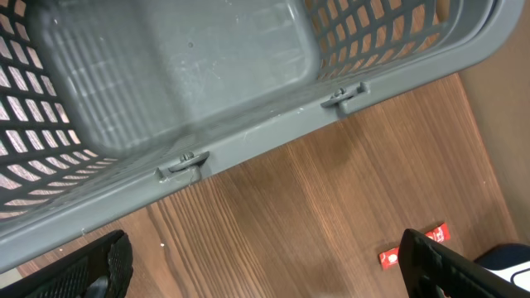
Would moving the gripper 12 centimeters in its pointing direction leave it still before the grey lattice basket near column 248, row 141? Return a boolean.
False

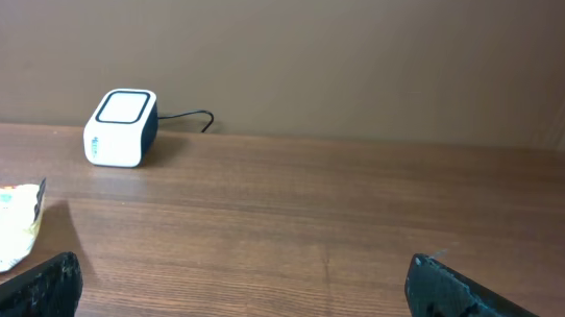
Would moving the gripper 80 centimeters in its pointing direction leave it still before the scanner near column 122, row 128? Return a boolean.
False

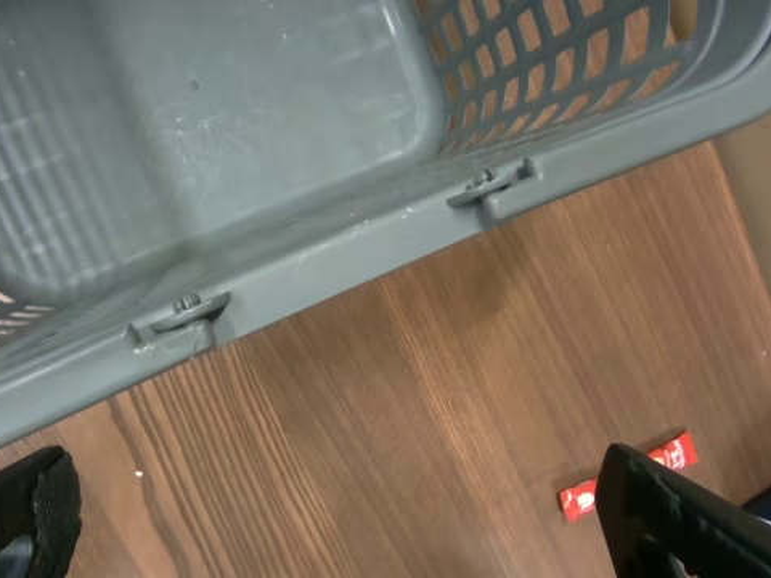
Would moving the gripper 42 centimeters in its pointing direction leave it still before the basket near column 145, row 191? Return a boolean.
False

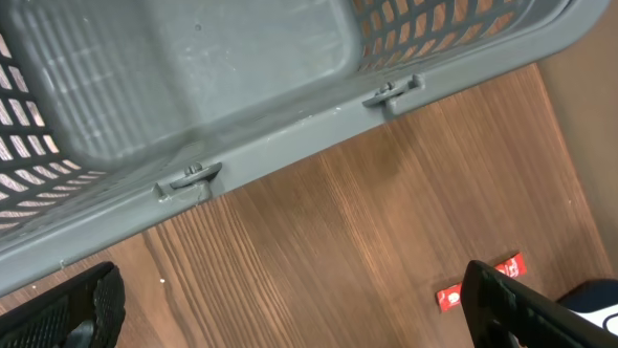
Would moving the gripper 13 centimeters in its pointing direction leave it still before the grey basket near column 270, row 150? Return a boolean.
False

